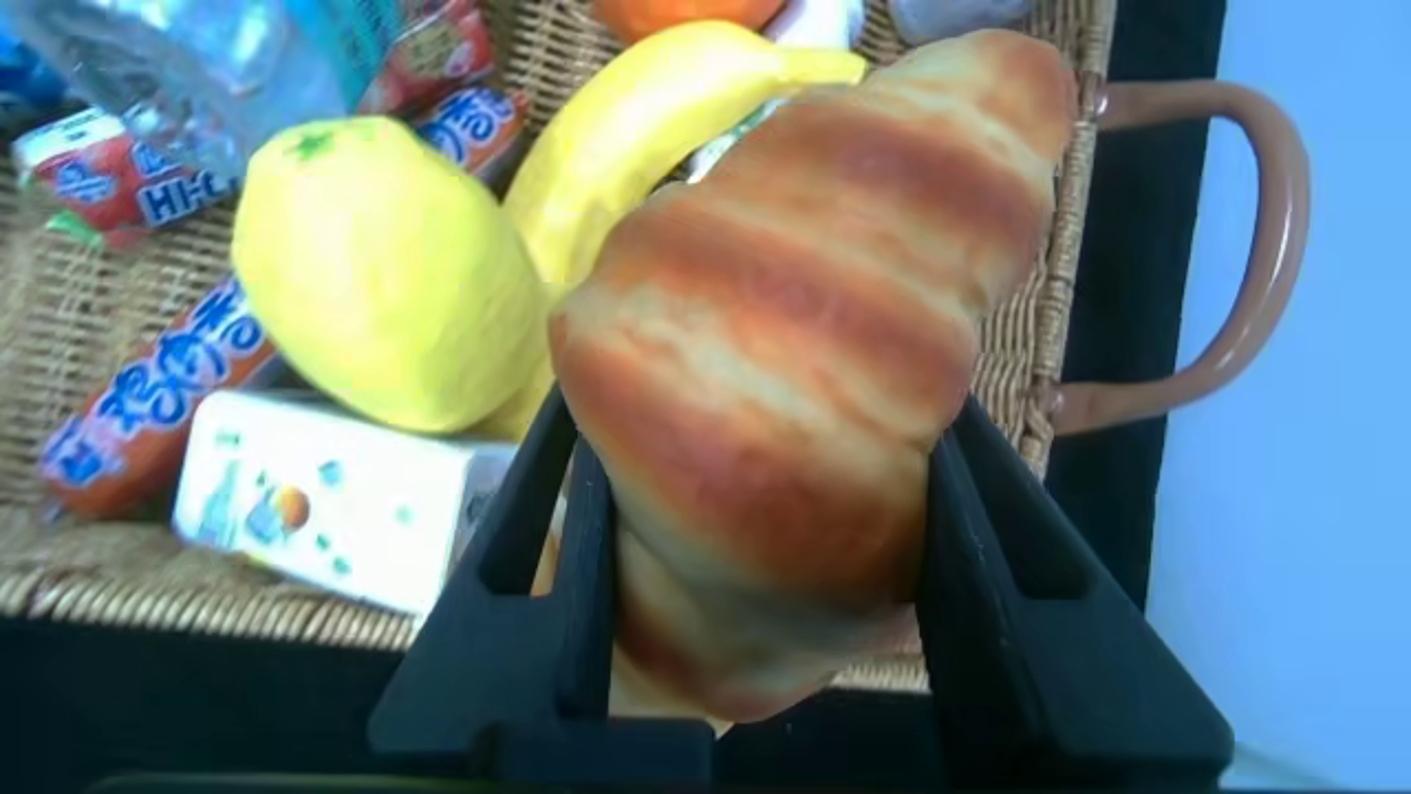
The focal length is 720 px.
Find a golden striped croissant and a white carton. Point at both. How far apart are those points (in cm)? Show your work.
Golden striped croissant: pixel (794, 378), depth ≈ 8.7 cm
White carton: pixel (331, 497), depth ≈ 17.6 cm
Gap across the image ≈ 10.6 cm
Depth gap = 17.6 - 8.7 = 8.9 cm
Total distance = sqrt(gap across the image^2 + depth gap^2) = sqrt(10.6^2 + 8.9^2) = 13.8 cm
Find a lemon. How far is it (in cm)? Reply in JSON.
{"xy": [384, 279], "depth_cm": 14.6}
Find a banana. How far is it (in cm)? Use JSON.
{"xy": [640, 111], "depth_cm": 21.3}
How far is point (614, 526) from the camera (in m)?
0.095
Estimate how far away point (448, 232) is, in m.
0.153
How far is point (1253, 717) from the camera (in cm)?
30.2
